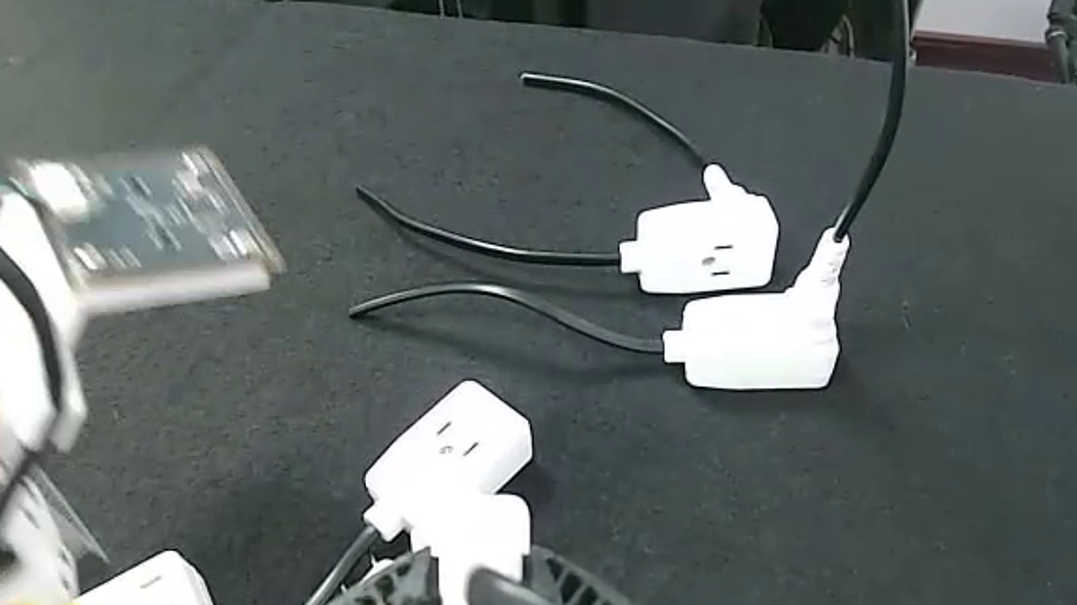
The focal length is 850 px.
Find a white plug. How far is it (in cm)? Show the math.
Pixel: (715, 243)
Edges: (637, 228), (777, 228)
Span in pixels = 777 - 637 = 140 px
Real span: about 4.9 cm
Depth = focal length * real span / span in pixels = 850 * 4.9 / 140 = 29.8 cm
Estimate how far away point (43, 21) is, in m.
0.44
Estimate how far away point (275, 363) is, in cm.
30.0
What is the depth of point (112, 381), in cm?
30.1
